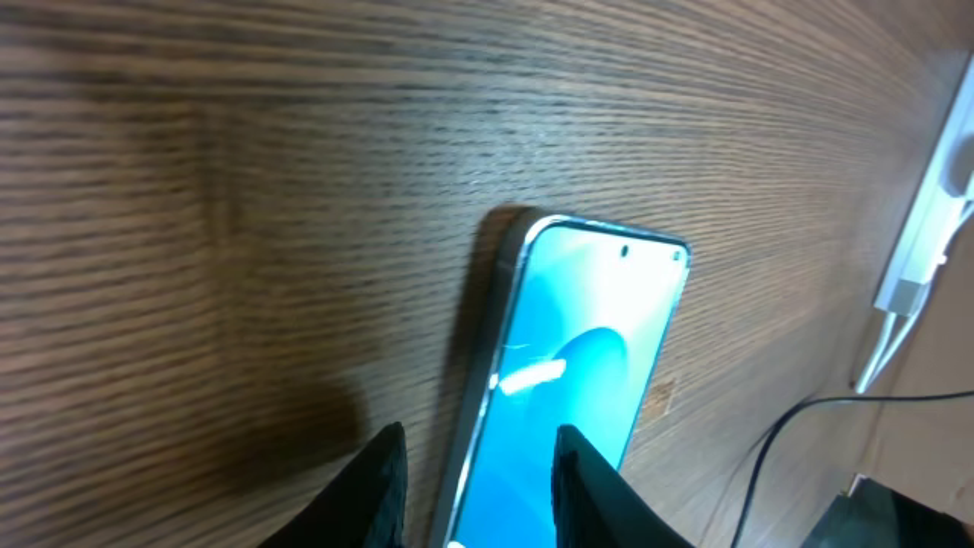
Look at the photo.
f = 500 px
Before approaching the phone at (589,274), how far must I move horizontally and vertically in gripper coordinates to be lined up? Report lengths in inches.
right 1.0in; up 0.8in
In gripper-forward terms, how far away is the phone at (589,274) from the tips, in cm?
3.4cm
